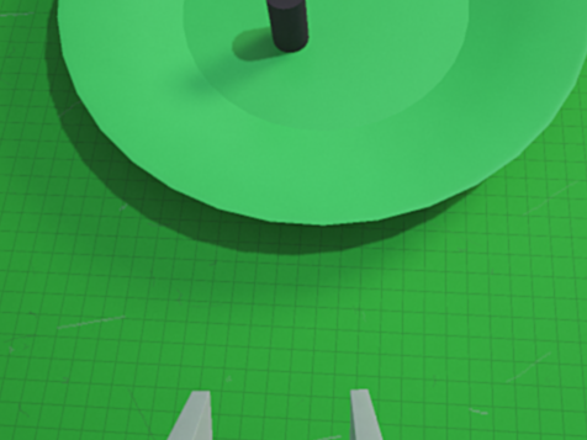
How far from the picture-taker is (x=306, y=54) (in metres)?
0.27

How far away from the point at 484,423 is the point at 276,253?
0.329ft

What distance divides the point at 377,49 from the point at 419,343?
12.9 cm

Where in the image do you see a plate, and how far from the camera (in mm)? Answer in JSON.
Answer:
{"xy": [370, 79], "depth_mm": 260}

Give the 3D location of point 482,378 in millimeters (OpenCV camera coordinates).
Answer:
(70, 59, 218)

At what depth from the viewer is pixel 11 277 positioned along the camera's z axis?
247mm

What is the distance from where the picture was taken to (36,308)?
0.792 feet

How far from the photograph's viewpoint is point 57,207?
0.838ft

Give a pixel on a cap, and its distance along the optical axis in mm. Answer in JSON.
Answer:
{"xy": [287, 14], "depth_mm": 242}

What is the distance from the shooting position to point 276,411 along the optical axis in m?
0.22

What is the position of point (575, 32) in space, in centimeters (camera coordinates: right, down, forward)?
(11.5, -7.6, 24.0)

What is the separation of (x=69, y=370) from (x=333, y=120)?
0.471ft

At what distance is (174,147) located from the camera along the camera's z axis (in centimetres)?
24.1

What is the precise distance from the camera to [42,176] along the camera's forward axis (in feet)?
0.86

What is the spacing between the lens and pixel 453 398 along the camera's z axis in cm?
21.7
